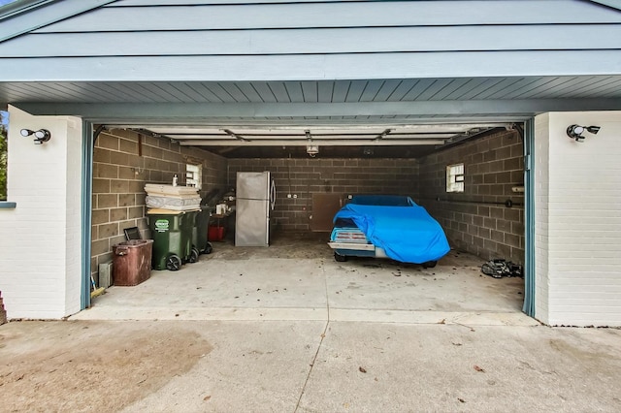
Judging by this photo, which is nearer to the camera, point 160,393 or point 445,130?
point 160,393

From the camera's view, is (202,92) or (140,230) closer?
(202,92)

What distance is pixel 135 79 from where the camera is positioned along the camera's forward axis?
2037 millimetres

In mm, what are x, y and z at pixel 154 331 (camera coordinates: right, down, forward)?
(-1480, 1185, 2480)

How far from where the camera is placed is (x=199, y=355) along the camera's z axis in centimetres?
212

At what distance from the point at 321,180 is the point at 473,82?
660 centimetres

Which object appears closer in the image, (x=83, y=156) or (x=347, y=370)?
(x=347, y=370)

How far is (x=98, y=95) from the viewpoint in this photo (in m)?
2.42

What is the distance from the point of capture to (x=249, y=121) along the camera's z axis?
2.87m

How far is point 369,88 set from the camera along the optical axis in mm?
2232

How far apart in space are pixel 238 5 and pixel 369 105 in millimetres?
1371

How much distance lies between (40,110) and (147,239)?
7.55 feet

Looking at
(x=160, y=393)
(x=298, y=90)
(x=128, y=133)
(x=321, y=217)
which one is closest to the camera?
(x=160, y=393)

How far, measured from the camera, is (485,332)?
2492 millimetres

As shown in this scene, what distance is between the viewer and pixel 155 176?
15.8 feet

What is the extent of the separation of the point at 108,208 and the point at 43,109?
4.91 feet

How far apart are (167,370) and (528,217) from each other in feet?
12.2

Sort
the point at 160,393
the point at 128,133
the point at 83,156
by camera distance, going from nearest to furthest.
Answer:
the point at 160,393
the point at 83,156
the point at 128,133

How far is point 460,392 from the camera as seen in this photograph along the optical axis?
173 cm

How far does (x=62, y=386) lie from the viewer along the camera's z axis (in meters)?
1.76

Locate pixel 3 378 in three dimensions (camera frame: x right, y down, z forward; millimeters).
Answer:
(-2155, 1209, 1831)

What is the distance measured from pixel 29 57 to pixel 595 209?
17.2ft

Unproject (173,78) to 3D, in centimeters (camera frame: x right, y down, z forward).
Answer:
(-107, -100, 204)
